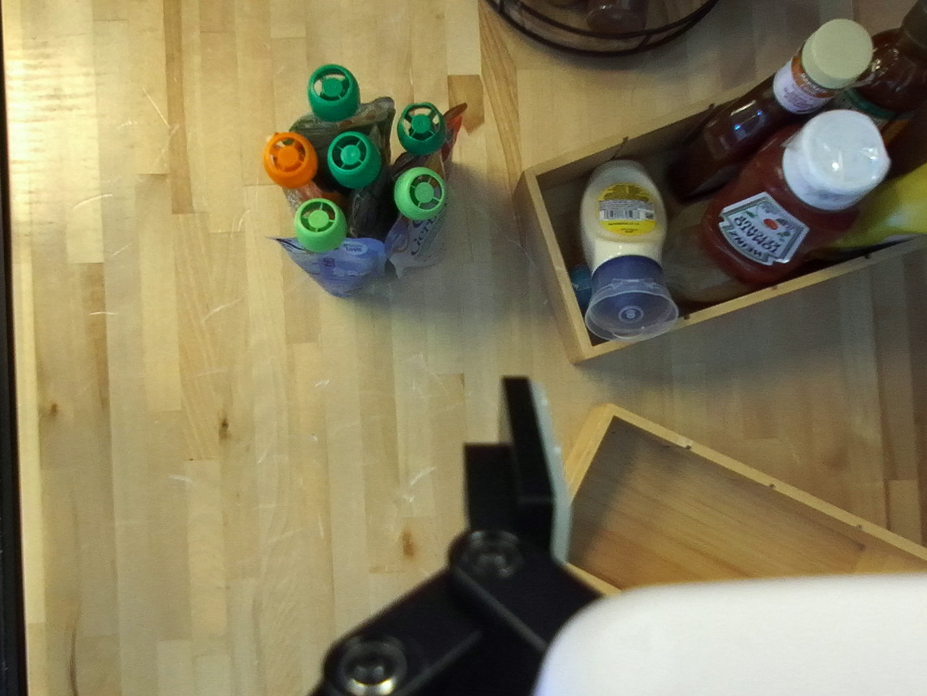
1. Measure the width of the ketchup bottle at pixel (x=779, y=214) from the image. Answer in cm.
about 7.2 cm
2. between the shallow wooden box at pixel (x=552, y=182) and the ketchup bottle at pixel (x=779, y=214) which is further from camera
the shallow wooden box
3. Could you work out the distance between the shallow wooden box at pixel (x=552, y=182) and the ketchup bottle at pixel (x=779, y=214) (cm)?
about 17.4 cm
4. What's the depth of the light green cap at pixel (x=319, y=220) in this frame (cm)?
about 49.0 cm
